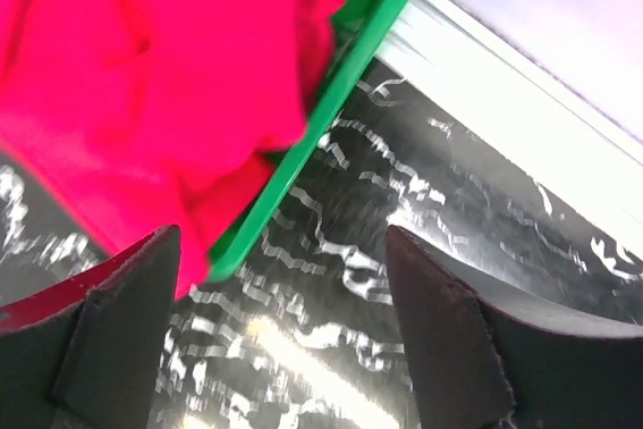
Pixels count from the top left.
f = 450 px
> Would a gripper entering from the left border of the photo reach the bright pink-red cloth t-shirt at (145, 50) sooner than one entering from the right border?
Yes
> Someone directly in front of the camera, looking back at it, wants to face the bright pink-red cloth t-shirt at (145, 50). Should they turn left or right?
Right
